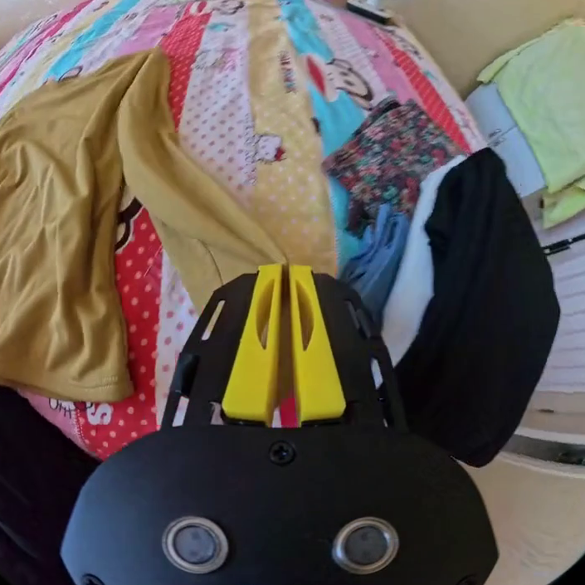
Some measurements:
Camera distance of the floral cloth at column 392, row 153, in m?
0.334 meters.
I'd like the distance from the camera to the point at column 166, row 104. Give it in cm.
26.9 centimeters.
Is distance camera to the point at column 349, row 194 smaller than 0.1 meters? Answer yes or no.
No.
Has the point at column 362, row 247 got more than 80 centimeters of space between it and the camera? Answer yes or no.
No.
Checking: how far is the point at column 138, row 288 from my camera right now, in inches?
9.7 inches.
